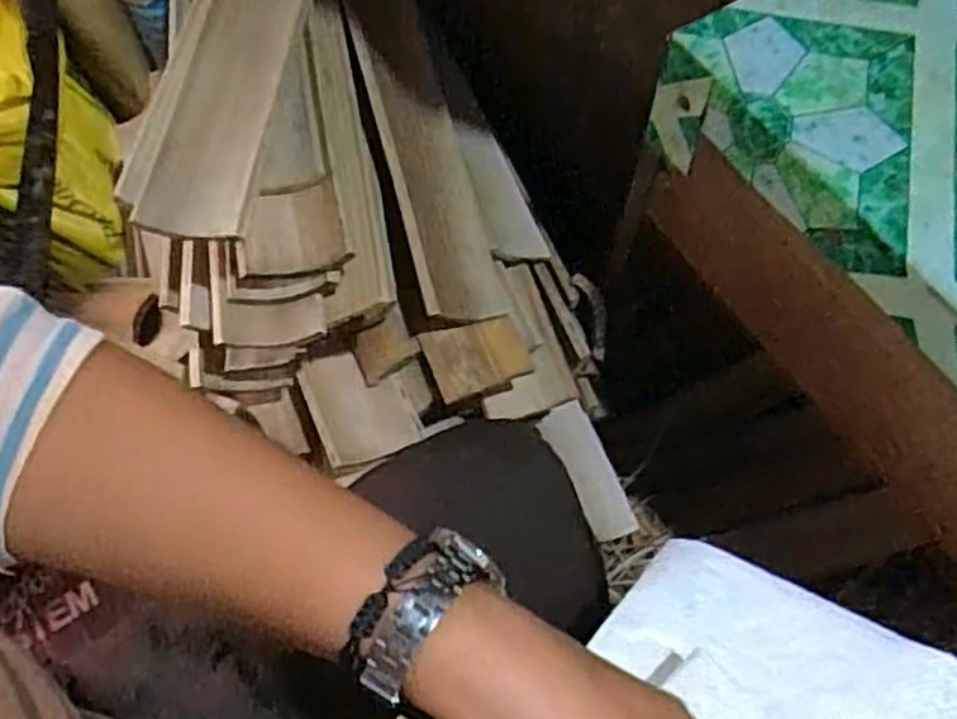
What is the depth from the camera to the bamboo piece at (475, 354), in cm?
59.0
